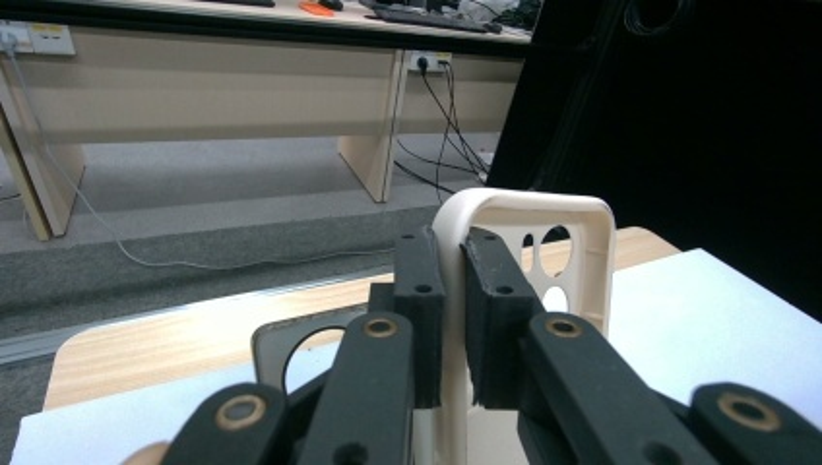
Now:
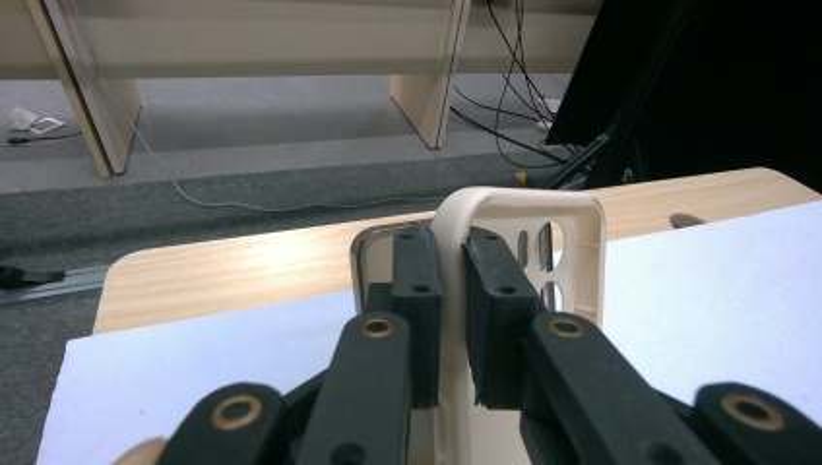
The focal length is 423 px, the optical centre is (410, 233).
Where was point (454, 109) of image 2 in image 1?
[398, 164]
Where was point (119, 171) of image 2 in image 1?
[59, 233]
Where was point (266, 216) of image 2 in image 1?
[214, 274]
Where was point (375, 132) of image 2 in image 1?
[323, 188]
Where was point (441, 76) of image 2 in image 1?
[383, 136]
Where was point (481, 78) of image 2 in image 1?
[425, 134]
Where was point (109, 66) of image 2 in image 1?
[53, 133]
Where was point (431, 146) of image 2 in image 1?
[377, 200]
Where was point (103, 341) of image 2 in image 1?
[54, 416]
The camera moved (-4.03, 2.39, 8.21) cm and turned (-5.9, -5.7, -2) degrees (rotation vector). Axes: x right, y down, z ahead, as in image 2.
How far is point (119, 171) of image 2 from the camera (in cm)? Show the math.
Match in image 1: (59, 233)
Lens distortion: small
With the camera's turn undone = (59, 233) rotated by (5.9, 5.7, 2) degrees = (124, 180)
Parallax in y = 180 − 171 = 9 px, too small to triangulate
Depth by eye ≈ 146.5 cm
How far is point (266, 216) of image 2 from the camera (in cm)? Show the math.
Match in image 1: (214, 274)
Lens distortion: small
With the camera's turn undone = (214, 274) rotated by (5.9, 5.7, 2) degrees = (263, 224)
Parallax in y = 224 − 216 = 8 px, too small to triangulate
Depth by eye ≈ 139.5 cm
